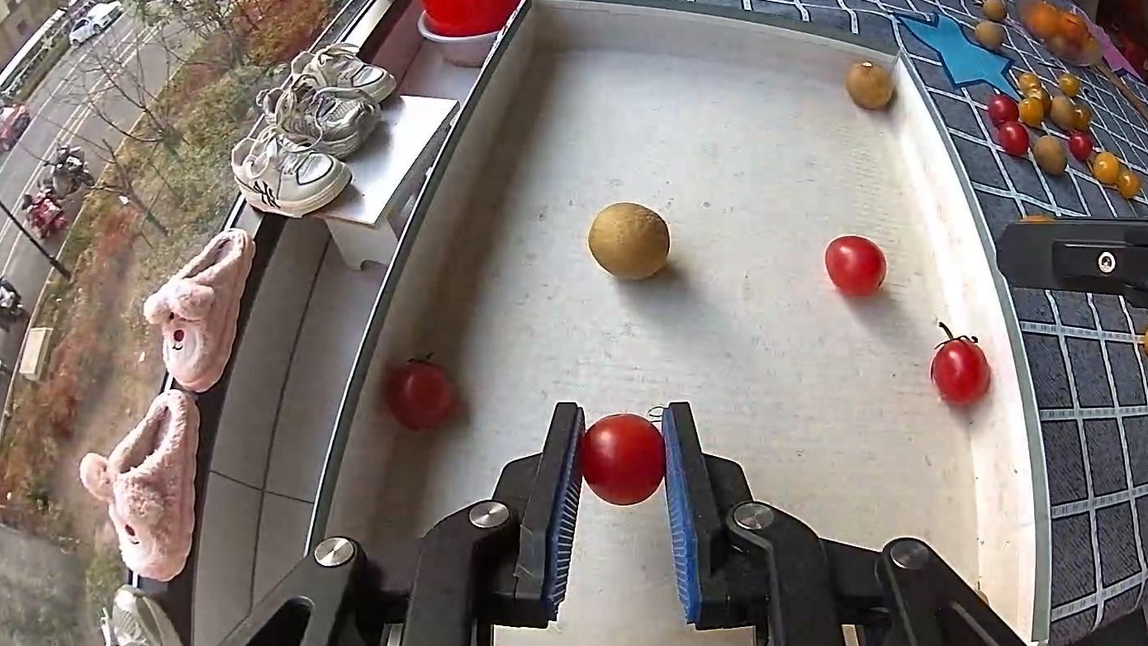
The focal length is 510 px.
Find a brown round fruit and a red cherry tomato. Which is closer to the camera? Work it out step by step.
Brown round fruit: pixel (629, 239), depth ≈ 16.1 cm
Red cherry tomato: pixel (620, 447), depth ≈ 10.8 cm
Depths: 10.8 < 16.1
Closer to the camera: red cherry tomato
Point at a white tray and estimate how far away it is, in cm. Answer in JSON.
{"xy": [731, 126], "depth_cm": 22.9}
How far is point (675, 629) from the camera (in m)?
0.12
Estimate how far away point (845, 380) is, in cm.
16.2
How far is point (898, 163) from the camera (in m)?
0.23
